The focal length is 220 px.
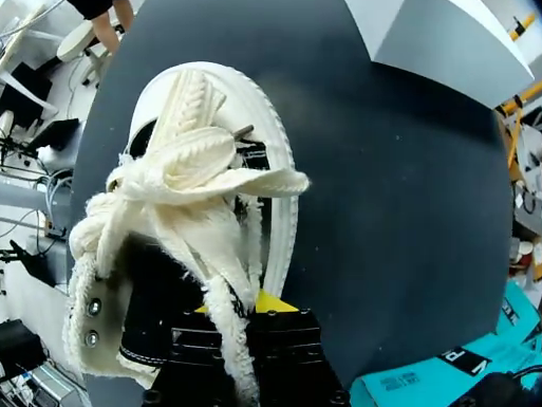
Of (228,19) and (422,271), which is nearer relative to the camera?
(422,271)

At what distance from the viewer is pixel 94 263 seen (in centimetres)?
7.5

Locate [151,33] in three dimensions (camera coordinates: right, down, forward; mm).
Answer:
(-176, -269, 235)

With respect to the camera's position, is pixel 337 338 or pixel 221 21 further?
pixel 221 21

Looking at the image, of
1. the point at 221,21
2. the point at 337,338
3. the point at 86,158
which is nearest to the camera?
the point at 337,338

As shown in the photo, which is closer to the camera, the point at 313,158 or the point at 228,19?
the point at 313,158

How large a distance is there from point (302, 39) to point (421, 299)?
340 millimetres

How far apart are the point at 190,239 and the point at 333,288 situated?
0.518 ft

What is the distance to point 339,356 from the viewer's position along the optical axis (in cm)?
18.3

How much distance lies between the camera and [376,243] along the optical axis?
0.654ft

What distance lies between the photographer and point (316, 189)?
0.205 m

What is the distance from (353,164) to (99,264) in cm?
21.6

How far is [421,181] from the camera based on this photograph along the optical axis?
0.208 m

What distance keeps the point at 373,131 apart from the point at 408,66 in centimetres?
13.2

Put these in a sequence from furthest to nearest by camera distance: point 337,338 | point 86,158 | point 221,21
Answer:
point 221,21 → point 86,158 → point 337,338

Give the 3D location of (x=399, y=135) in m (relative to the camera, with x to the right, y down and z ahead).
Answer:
(0.147, -0.076, 0.215)

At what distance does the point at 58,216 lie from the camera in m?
0.620

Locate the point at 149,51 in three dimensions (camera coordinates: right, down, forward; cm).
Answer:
(-16.5, -22.0, 22.9)

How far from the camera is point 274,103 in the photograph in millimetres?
216

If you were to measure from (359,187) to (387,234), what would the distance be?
0.178ft

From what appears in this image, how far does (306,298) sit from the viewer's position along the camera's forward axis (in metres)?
0.192

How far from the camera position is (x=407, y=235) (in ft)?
0.658

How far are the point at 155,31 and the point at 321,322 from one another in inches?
17.56
